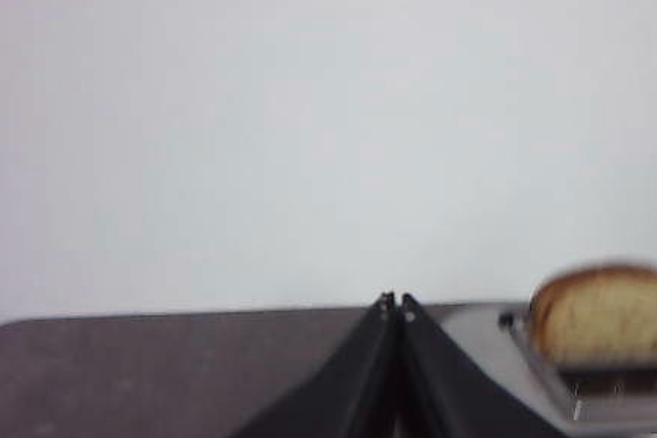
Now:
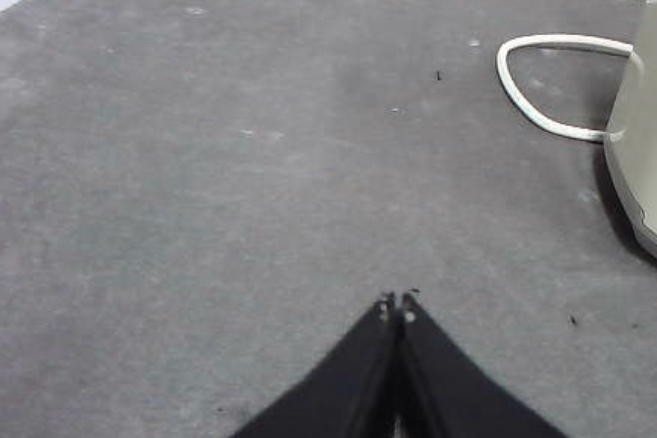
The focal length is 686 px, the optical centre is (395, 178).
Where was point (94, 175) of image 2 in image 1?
out of view
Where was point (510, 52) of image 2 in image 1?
hidden
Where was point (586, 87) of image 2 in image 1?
out of view
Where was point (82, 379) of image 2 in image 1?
out of view
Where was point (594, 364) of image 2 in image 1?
out of view
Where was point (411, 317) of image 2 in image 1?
on the gripper
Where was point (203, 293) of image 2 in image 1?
out of view
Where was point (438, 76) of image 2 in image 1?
out of view
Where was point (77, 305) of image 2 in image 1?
out of view
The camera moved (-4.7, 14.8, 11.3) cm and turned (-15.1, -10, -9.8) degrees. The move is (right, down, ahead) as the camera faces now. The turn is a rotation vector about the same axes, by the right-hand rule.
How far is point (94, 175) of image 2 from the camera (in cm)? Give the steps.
Same point in image 1: out of view, so can't triangulate
Estimated depth ~ 36.8 cm
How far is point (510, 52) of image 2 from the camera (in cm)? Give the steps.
Same point in image 1: hidden, so can't triangulate
Estimated depth ~ 58.6 cm
